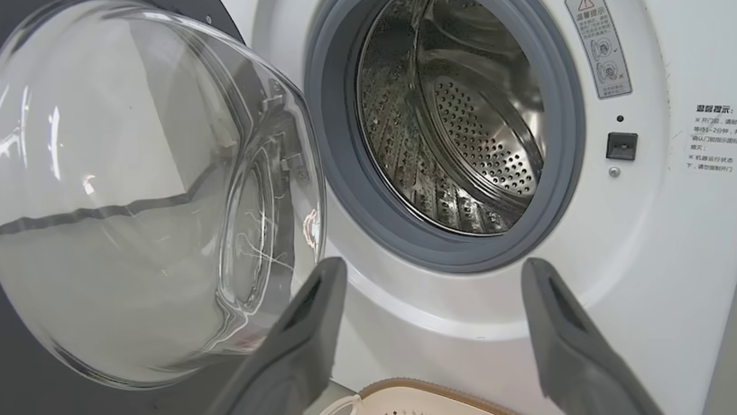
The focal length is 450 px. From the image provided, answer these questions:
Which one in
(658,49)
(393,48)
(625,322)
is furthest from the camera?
(393,48)

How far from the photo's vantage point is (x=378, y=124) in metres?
0.700

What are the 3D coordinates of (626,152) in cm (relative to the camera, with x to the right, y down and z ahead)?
(20.8, -4.4, 33.6)

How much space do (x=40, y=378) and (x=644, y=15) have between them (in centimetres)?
43.9

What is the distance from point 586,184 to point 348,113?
32.2 cm

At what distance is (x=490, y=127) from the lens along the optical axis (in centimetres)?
73.5

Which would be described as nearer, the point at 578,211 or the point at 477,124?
the point at 578,211

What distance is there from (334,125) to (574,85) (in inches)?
12.05

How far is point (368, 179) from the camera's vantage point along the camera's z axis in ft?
1.973

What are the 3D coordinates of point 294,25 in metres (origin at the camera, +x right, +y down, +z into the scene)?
(-0.086, -0.208, 0.510)

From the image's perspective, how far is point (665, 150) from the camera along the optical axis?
0.308 m

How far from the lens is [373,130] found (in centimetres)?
65.8

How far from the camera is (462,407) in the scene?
536 millimetres

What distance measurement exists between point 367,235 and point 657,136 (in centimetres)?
36.2

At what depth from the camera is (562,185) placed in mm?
381

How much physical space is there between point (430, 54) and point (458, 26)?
0.072 metres

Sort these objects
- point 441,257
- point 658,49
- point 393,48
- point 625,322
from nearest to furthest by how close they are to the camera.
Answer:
point 658,49 → point 625,322 → point 441,257 → point 393,48

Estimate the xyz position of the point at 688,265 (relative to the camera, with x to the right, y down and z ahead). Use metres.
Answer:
(0.251, 0.046, 0.321)

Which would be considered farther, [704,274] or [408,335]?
[408,335]

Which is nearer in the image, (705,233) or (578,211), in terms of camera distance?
(705,233)

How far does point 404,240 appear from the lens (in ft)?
1.799

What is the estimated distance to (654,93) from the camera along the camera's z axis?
0.995 feet

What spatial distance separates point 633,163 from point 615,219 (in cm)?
5.4
